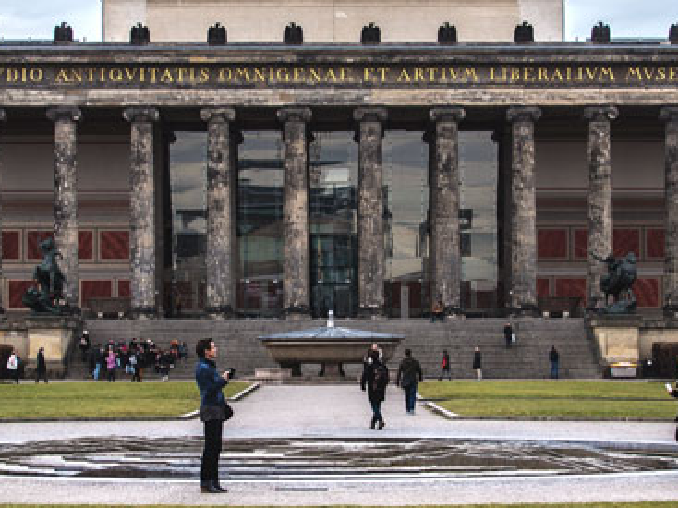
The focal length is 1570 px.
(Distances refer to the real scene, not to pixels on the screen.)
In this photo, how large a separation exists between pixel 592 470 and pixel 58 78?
5585 cm

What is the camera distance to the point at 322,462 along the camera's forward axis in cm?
2353

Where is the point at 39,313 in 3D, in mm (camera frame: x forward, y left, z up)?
(67557, 12850, -2539)

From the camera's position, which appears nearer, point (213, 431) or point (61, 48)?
point (213, 431)

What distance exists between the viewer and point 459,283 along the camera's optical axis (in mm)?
73428

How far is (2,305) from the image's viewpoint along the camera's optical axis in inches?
2967

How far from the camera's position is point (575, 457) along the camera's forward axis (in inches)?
962

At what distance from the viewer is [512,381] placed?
5913cm

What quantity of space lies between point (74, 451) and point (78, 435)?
4272mm

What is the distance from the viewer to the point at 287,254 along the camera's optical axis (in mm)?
73940

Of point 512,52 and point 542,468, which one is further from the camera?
point 512,52

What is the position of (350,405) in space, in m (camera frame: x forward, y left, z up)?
(40.85, -0.29, -3.94)

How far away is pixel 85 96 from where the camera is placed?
74.3 metres

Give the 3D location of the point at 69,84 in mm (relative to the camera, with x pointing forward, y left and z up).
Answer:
(74238, 12716, 8010)

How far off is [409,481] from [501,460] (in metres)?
3.61

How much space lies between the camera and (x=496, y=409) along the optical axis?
37385mm

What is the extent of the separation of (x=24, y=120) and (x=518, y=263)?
25.9m

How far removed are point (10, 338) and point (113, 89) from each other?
1303 centimetres

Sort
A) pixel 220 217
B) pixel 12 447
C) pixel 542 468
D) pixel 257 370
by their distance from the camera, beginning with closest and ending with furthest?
pixel 542 468 < pixel 12 447 < pixel 257 370 < pixel 220 217

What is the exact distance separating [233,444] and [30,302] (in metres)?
41.0

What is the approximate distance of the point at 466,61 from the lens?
73.9 m

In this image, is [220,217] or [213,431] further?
[220,217]

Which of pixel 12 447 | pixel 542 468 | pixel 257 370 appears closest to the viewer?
pixel 542 468
